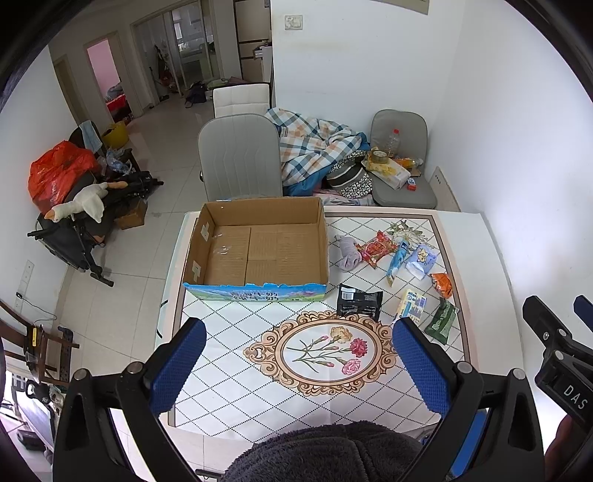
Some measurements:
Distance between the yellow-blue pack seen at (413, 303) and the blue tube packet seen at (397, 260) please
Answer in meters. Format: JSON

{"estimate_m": 0.127}

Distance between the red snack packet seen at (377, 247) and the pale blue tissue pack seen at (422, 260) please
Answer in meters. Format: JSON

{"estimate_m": 0.138}

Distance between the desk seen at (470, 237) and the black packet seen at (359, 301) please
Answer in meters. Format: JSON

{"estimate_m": 0.542}

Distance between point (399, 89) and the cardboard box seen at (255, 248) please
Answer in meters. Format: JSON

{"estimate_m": 1.025}

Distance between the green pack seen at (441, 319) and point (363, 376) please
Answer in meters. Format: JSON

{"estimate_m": 0.253}

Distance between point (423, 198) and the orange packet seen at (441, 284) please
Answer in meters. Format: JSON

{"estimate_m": 0.690}

